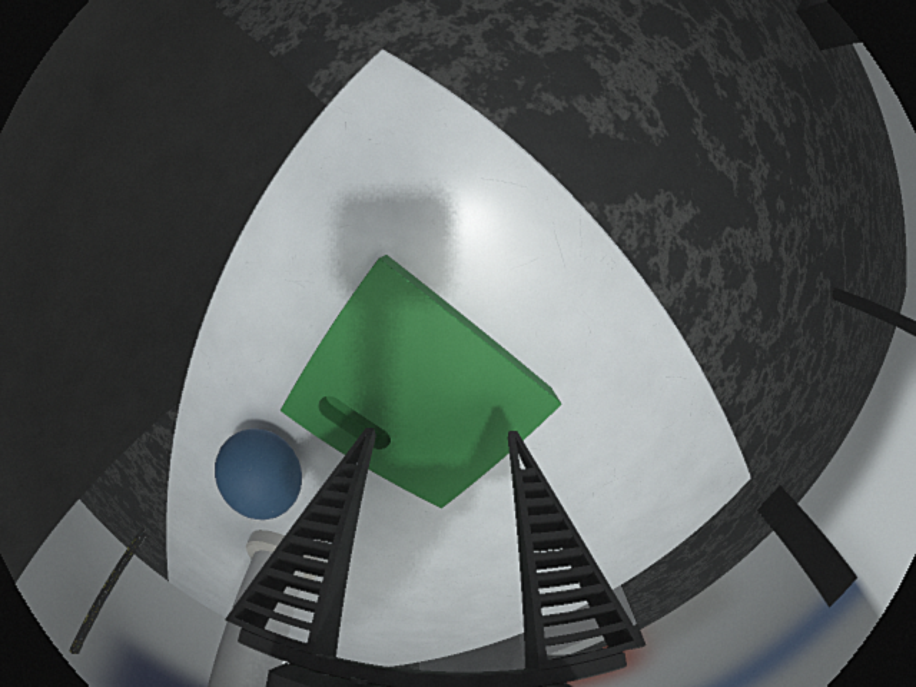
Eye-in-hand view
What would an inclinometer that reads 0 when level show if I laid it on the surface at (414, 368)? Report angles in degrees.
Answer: Roughly 0°
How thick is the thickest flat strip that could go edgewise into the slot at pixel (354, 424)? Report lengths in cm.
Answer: Roughly 2 cm
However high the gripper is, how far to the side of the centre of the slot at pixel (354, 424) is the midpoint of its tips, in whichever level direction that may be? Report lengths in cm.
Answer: Roughly 6 cm
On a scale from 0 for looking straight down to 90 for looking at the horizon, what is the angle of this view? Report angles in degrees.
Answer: Roughly 21°
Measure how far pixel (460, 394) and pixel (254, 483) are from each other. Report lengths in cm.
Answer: Roughly 14 cm
